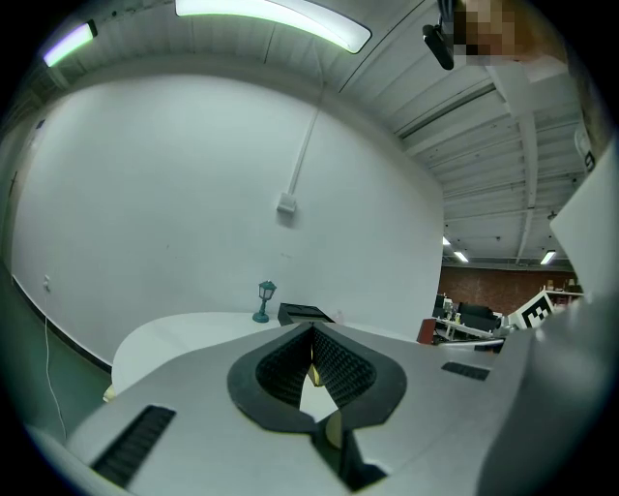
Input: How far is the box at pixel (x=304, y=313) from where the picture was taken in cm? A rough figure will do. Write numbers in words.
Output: sixty-four centimetres
